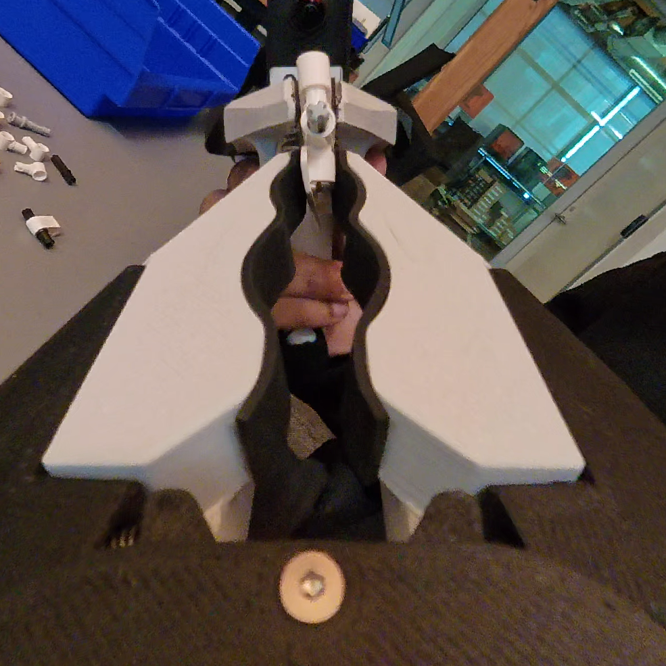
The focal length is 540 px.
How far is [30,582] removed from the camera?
0.196 feet

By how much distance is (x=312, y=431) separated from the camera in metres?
0.466

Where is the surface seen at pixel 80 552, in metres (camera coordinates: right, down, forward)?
(-0.026, 0.021, 0.062)

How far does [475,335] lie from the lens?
0.084 metres

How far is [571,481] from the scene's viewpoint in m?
0.069

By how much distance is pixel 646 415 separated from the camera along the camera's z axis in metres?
0.075

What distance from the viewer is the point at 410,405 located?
0.075 meters

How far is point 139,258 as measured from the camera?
311mm

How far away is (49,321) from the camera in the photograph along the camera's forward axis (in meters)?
0.237

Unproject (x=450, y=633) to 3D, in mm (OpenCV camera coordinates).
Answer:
(10, 25, 54)

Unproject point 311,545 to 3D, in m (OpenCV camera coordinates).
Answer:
(-0.002, 0.020, 0.060)

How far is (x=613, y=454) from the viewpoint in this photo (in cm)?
7.1
